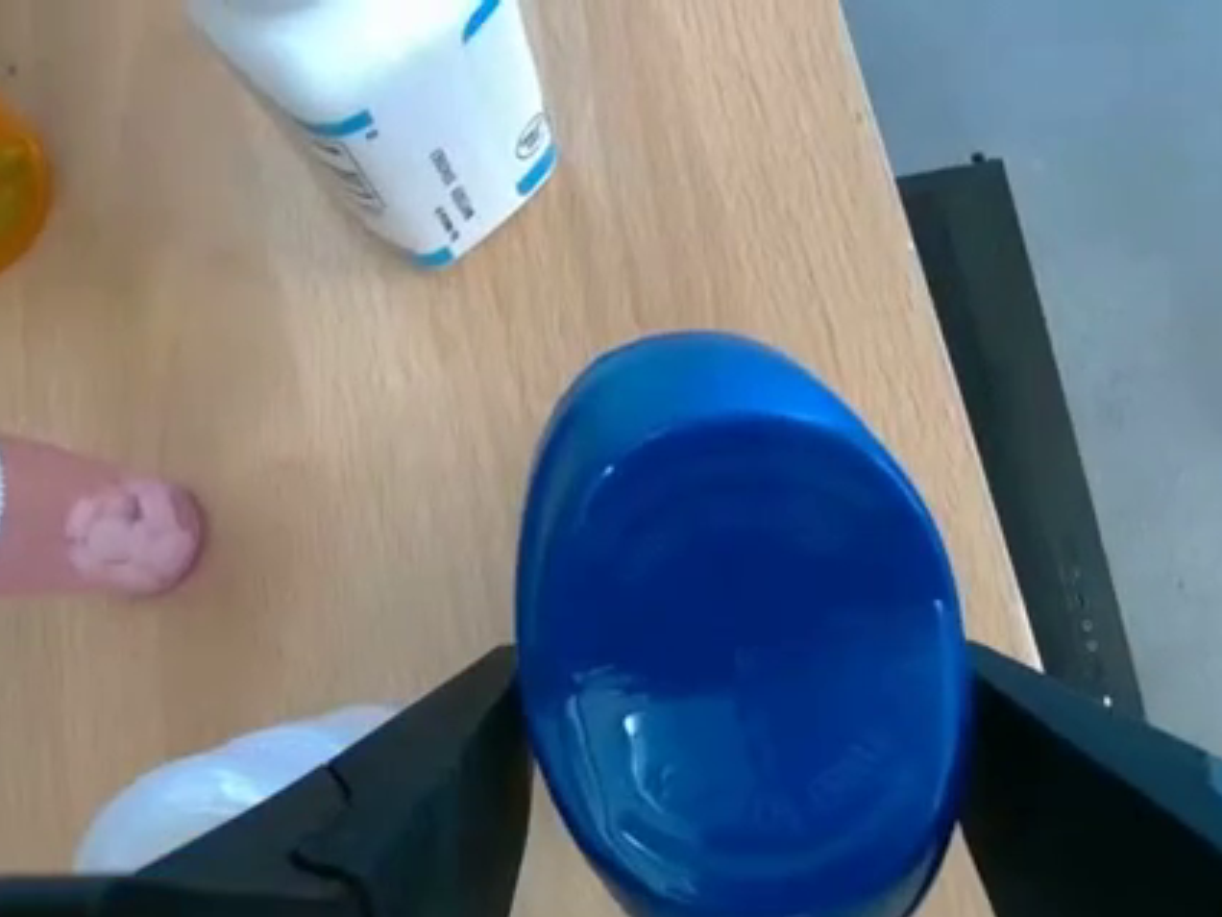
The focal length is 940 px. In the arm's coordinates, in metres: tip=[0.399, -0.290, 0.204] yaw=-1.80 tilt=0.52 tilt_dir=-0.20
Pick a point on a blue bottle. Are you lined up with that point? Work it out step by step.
Blue bottle: pixel (736, 687)
Going straight down, the gripper lands at: (751, 680)
Error right in the image ≈ -0.004 m
Error up in the image ≈ -0.001 m
Image right, in the arm's axes = (cos(yaw), sin(yaw)) = (cos(-1.80), sin(-1.80)) = (-0.227, -0.974)
Image up, in the arm's axes = (-sin(yaw), cos(yaw)) = (0.974, -0.227)
Move = error right × image right + error up × image up = -0.004 × (-0.227, -0.974) + (-0.001) × (0.974, -0.227) = (0.000, 0.004) m
Goal = tip + move = (0.399, -0.290) + (0.000, 0.004) = (0.399, -0.286) m
Distance to move = √(0.000² + 0.004²) = 0.004 m
Lined up (within 0.02 m)? 0.004 < 0.02, so yes
